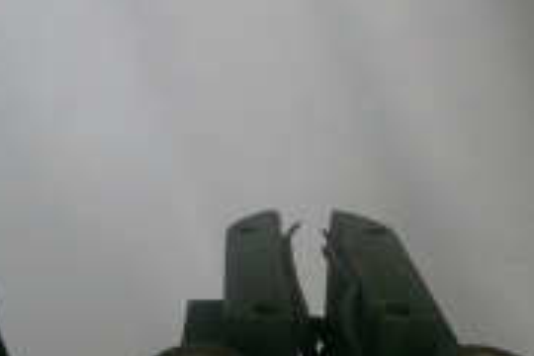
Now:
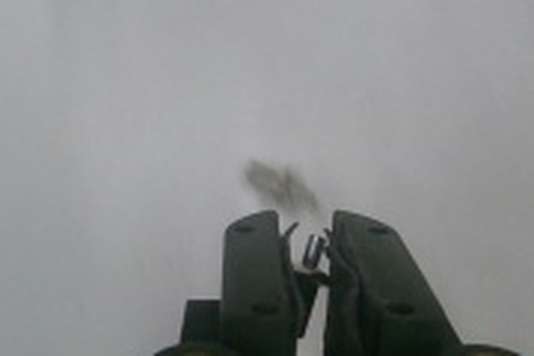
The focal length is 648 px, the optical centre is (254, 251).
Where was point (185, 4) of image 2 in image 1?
out of view
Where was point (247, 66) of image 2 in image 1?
out of view
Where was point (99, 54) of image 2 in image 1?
out of view
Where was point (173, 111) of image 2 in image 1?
out of view
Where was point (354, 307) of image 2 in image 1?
on the gripper
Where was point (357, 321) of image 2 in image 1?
on the gripper
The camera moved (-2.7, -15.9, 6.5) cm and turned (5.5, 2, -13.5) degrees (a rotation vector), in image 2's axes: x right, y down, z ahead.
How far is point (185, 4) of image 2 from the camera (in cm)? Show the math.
In image 1: out of view, so can't triangulate
Estimated depth ~ 15.7 cm
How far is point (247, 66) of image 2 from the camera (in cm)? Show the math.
In image 1: out of view, so can't triangulate
Estimated depth ~ 15.3 cm
